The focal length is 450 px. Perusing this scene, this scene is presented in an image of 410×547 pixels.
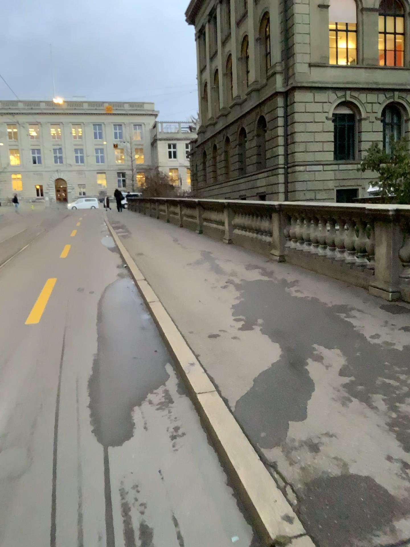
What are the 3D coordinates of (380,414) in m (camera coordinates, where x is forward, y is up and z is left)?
(2.73, -0.88, -1.06)

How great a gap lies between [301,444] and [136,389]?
1.47m

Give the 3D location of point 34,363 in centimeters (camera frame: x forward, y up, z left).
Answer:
(412, -87, 154)

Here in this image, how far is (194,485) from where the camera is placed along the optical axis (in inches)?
91.2

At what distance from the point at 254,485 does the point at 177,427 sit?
0.83 m

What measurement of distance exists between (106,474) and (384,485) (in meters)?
1.40

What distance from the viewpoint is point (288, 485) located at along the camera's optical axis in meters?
2.16

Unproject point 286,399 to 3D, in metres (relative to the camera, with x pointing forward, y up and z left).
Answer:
(3.01, -0.87, -0.54)

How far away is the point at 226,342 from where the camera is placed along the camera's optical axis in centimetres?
421

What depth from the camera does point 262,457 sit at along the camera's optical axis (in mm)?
2396

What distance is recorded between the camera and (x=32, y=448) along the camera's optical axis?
2725mm

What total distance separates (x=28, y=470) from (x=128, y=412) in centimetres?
77

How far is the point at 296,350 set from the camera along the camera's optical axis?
3885mm

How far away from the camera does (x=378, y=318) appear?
4.60 metres

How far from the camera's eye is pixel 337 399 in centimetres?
296

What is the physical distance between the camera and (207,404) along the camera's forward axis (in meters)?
3.07
